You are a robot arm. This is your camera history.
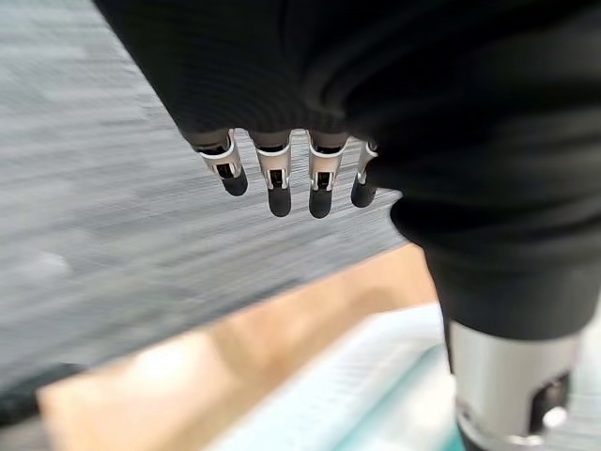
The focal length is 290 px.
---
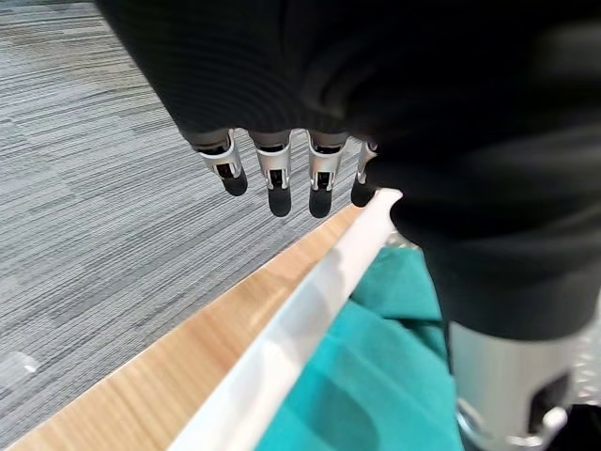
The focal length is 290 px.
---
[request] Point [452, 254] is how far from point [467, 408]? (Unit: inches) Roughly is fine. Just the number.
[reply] 2
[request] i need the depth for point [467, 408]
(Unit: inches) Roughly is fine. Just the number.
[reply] 3
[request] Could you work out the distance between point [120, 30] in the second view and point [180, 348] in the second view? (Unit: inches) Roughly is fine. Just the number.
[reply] 6
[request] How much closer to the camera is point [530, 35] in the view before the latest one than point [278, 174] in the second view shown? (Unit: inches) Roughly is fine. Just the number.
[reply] 5
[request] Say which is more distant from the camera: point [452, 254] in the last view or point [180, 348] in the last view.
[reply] point [180, 348] in the last view
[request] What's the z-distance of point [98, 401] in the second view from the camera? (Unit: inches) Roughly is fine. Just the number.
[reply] 6
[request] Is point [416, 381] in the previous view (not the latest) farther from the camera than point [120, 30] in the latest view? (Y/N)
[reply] Y
